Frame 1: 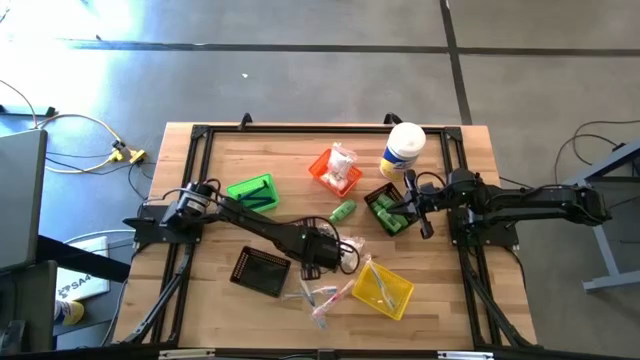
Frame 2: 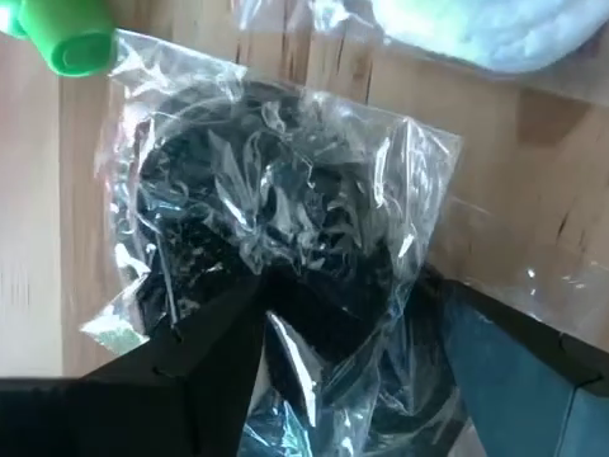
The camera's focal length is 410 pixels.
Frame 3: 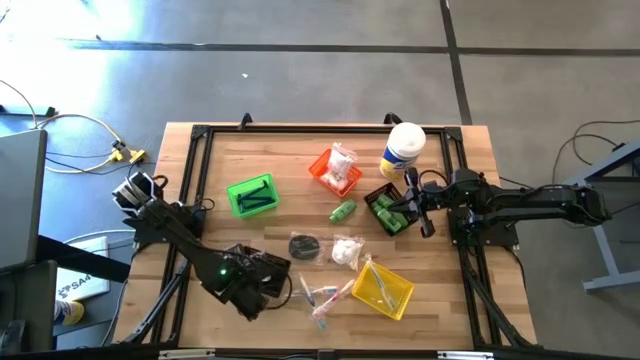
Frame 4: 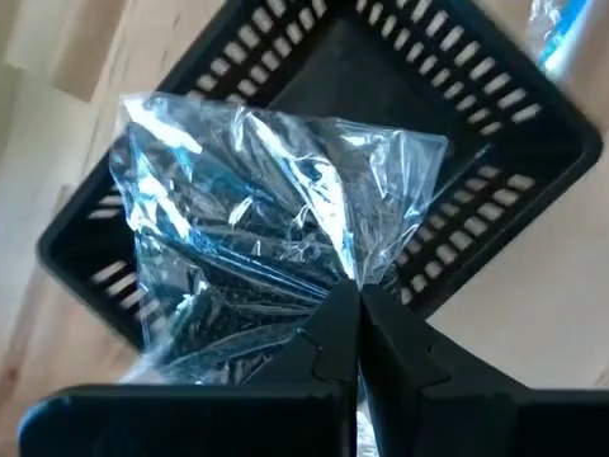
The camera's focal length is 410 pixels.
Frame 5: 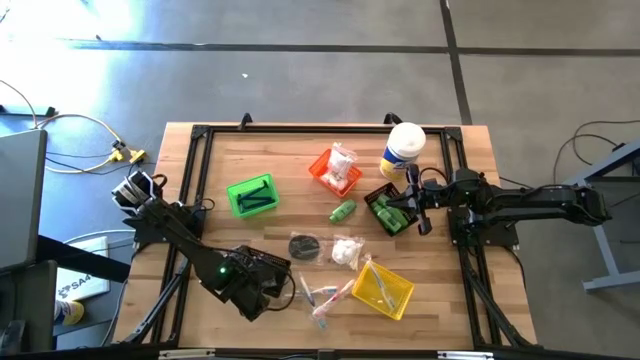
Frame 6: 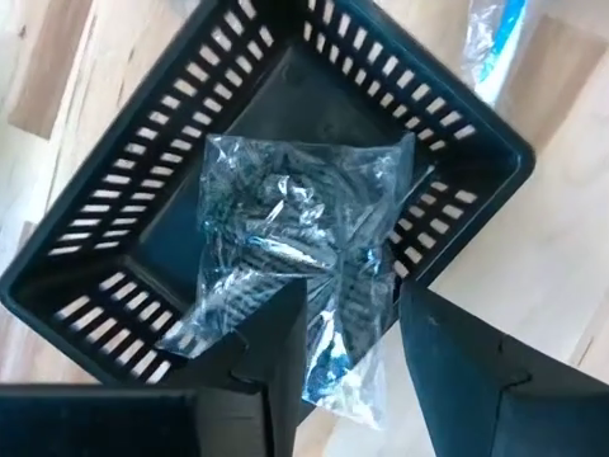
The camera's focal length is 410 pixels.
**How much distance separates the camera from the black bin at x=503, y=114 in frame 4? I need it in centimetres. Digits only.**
13.4

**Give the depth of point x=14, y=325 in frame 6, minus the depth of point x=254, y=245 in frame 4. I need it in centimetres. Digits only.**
8.2

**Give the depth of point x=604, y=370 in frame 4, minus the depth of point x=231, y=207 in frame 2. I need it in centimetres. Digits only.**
7.2

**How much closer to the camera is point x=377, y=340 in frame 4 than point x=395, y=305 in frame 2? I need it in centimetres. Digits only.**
2.9

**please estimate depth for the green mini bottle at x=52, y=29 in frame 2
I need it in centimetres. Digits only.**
11.5

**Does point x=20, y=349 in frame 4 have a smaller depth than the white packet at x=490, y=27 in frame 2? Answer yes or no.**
No.

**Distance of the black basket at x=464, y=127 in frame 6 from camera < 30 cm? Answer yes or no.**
Yes.

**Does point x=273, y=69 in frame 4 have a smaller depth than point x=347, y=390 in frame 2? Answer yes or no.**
No.

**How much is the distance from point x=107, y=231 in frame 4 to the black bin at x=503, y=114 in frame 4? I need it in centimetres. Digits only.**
14.2

